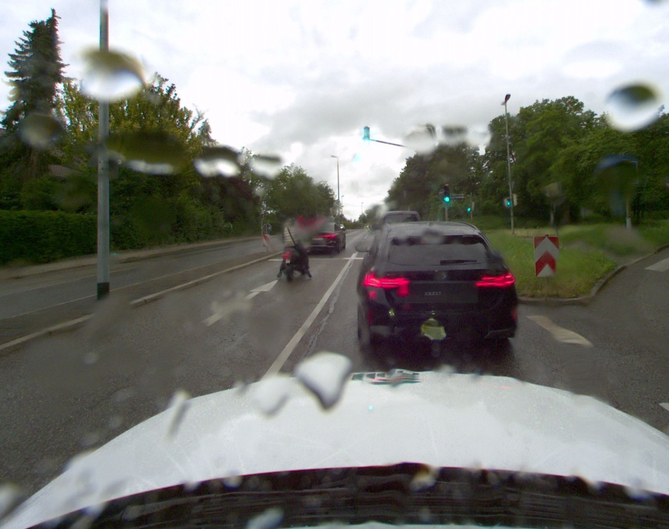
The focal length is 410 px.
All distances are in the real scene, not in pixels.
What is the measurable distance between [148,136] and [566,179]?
2322 cm

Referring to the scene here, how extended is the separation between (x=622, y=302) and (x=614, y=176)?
10545 mm

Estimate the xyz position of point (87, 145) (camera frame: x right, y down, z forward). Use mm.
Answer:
(-13898, -6830, 24550)

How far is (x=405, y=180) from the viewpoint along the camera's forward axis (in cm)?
6890

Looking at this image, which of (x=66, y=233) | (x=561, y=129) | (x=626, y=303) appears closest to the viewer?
(x=626, y=303)

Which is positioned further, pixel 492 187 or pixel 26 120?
pixel 492 187

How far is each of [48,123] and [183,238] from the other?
10736mm

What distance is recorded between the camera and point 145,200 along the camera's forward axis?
26.8 meters

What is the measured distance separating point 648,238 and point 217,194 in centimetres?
3475

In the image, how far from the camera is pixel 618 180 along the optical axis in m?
14.3

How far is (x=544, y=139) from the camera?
3825 cm

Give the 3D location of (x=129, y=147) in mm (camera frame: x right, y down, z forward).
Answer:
(-12669, -7368, 26717)

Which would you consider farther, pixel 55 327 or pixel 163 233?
pixel 163 233

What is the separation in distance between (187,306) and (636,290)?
338 inches

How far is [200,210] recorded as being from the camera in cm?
3752

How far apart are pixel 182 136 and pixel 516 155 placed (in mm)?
34358

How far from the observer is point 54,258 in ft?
65.1

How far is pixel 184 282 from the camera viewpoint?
10.6 meters

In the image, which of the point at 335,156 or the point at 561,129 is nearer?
the point at 561,129

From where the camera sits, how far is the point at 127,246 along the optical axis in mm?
25085

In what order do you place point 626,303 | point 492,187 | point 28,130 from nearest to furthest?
point 626,303, point 28,130, point 492,187

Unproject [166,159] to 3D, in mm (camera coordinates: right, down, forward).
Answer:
(-10983, -6984, 28176)

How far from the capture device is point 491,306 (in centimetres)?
430
